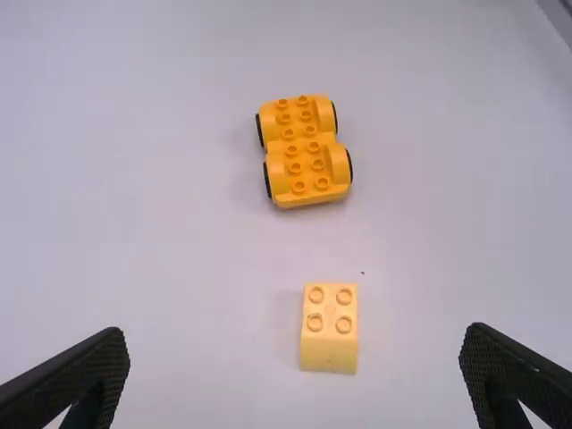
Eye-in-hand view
Prompt: What does the two-by-two studded block at x=329, y=343 measure lengthwise?
Response: 5.2 centimeters

Prompt: Does the two-by-two studded block at x=329, y=343 have a width larger than 7 centimeters? Reply YES or NO.
Response: NO

